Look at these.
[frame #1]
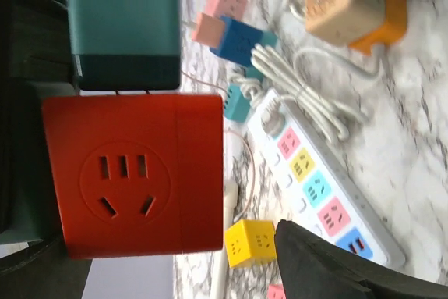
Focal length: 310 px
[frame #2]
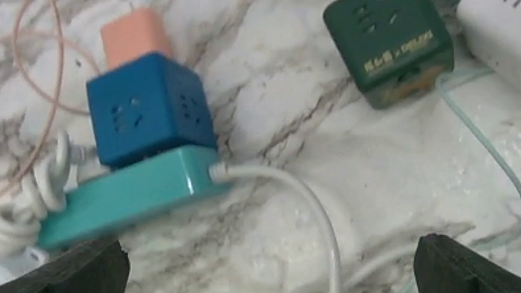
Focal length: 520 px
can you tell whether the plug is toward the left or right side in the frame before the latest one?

Right

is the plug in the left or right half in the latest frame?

Right

